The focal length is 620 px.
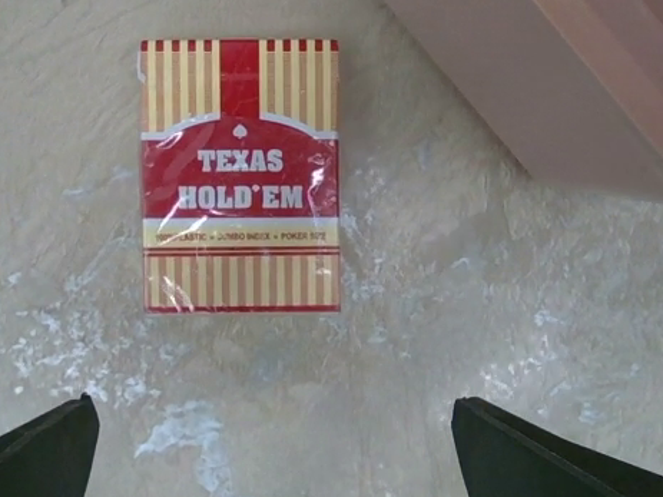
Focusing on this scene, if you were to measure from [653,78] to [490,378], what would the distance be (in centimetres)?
14.1

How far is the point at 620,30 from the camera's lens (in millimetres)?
118

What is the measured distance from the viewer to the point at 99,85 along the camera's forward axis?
0.217 meters

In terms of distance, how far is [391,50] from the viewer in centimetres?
22.7

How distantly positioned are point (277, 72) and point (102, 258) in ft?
0.297

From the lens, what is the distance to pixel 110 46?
0.217 m

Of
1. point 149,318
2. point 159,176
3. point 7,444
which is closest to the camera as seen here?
point 7,444

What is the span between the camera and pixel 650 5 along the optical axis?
0.378 ft

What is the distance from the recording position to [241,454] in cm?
22.7

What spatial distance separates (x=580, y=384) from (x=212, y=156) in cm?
15.9

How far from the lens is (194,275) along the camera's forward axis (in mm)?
202

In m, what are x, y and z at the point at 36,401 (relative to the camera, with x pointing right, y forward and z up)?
(-0.108, 0.218, -0.056)

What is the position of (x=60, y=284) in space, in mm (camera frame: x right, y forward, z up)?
(-98, 218, -13)

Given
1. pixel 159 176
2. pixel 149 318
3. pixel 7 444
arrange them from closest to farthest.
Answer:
pixel 7 444 → pixel 159 176 → pixel 149 318

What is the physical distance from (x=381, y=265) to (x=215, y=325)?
6.4cm

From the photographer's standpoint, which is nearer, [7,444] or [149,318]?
[7,444]

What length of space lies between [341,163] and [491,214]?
0.191 ft

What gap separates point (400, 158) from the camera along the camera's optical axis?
0.229 metres

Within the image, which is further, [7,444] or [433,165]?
[433,165]

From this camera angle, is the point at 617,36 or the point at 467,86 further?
the point at 467,86

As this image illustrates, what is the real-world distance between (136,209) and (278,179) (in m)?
0.056

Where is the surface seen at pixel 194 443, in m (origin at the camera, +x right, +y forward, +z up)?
(-0.051, 0.225, -0.072)

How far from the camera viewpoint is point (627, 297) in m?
0.239
